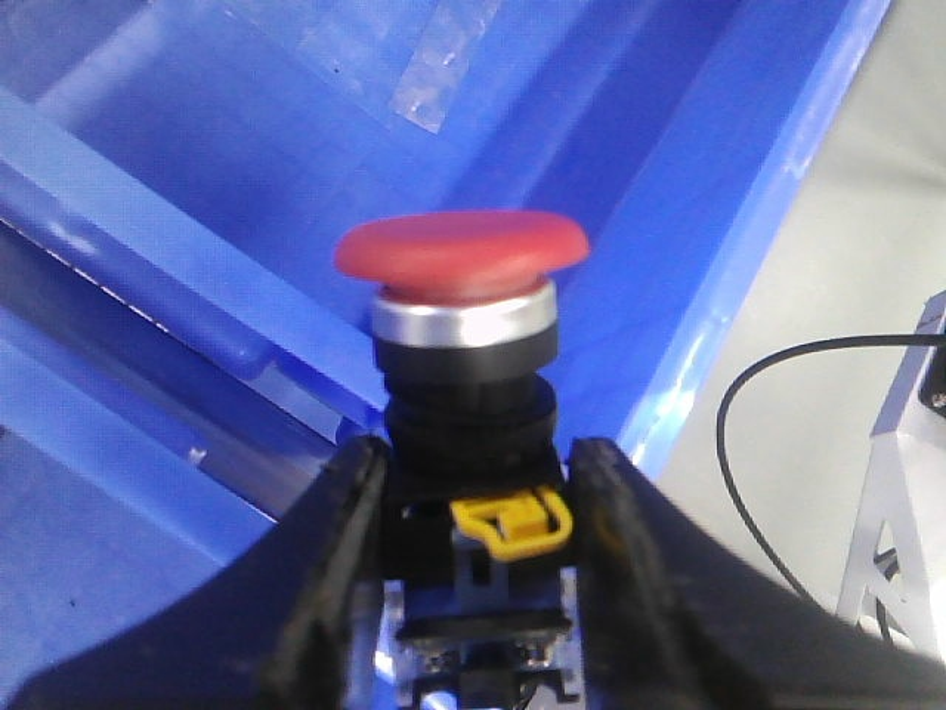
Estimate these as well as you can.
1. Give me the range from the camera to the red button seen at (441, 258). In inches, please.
4.2
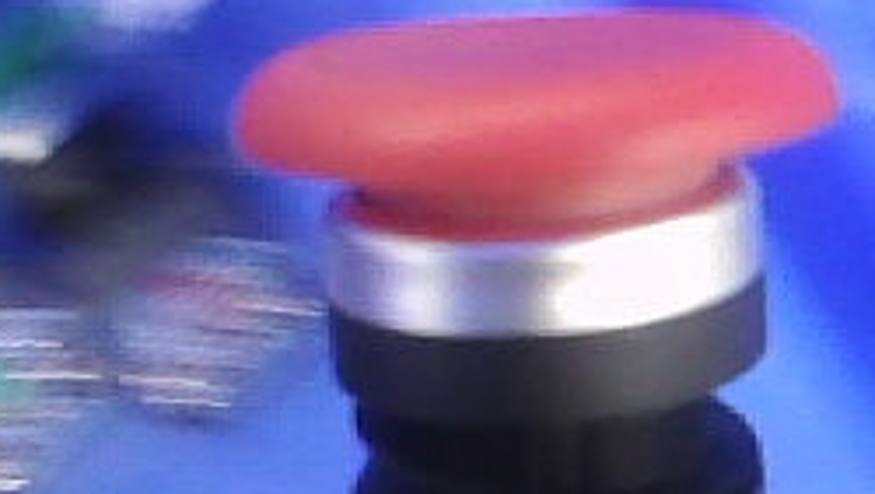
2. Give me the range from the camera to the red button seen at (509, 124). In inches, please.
4.2
